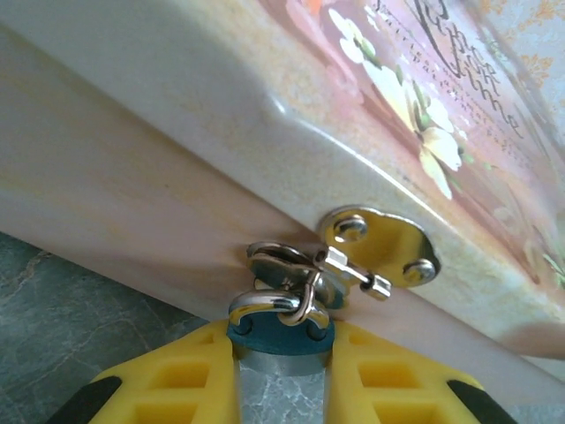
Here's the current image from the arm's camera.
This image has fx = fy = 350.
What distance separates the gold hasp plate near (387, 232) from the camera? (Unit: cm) about 5.7 centimetres
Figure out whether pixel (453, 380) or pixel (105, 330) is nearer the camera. pixel (453, 380)
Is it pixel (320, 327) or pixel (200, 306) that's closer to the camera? pixel (320, 327)
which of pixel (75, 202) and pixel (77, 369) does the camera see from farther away pixel (77, 369)
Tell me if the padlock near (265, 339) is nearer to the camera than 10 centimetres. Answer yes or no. yes
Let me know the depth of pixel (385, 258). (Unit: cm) about 6.2 centimetres
